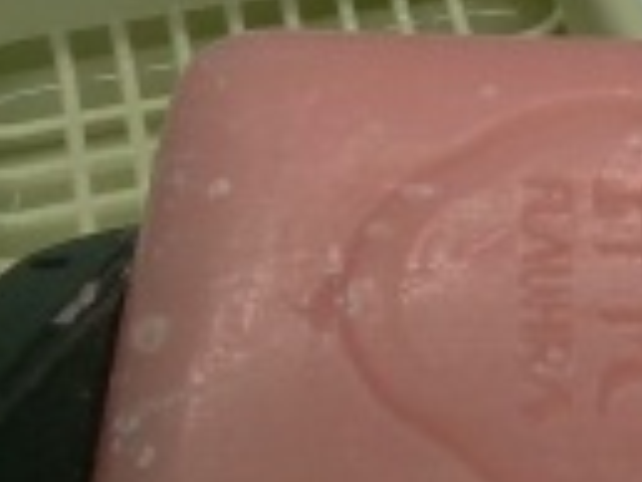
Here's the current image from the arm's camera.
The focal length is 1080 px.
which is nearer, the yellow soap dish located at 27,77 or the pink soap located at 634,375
pink soap

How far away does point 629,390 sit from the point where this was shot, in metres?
0.072

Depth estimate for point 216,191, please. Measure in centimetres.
8.3

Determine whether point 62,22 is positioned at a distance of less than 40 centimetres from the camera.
yes

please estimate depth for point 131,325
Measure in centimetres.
8.2

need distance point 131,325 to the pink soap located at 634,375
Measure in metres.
0.036

